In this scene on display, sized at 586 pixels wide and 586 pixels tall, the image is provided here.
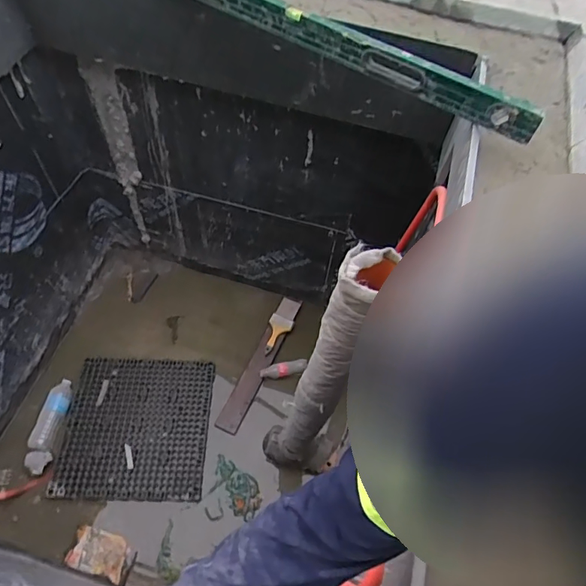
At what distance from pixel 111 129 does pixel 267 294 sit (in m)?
0.870

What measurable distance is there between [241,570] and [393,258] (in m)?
0.428

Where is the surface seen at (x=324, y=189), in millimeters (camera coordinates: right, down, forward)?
(100, -325, 1435)

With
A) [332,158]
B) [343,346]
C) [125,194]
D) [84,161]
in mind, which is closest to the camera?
[343,346]

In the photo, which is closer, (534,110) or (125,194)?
(534,110)

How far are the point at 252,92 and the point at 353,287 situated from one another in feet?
2.601

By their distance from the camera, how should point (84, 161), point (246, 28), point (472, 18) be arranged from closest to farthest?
point (246, 28), point (472, 18), point (84, 161)

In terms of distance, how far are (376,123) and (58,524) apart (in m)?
1.566

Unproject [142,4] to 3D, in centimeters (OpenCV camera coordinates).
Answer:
(-35.1, -67.2, 106.5)

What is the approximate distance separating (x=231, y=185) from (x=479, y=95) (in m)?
0.897

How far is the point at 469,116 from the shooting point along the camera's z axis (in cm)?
83.5

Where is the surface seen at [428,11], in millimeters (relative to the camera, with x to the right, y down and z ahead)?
(335, -695, 1128)

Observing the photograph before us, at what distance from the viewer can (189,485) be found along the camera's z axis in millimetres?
1560

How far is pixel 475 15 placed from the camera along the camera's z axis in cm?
109.6

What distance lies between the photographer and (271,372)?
1.766 metres

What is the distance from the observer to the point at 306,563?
0.405 metres

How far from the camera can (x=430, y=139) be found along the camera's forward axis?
1.183 metres

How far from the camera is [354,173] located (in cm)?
135.7

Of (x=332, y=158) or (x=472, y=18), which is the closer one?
(x=472, y=18)

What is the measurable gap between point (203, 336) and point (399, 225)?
94.6 centimetres

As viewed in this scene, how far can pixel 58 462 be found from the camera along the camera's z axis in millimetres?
1540

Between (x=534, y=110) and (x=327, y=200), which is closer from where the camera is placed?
(x=534, y=110)

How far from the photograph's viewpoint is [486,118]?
818 millimetres
